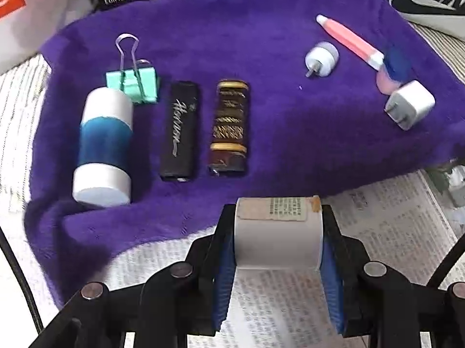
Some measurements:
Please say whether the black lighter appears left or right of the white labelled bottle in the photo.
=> left
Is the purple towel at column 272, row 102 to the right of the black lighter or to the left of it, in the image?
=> right
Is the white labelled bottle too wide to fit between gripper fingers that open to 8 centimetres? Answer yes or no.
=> no
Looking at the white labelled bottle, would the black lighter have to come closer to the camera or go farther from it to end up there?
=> closer
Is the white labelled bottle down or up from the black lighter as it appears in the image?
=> down
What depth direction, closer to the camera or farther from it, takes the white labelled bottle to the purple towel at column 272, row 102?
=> farther
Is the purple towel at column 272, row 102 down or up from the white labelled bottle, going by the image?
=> up
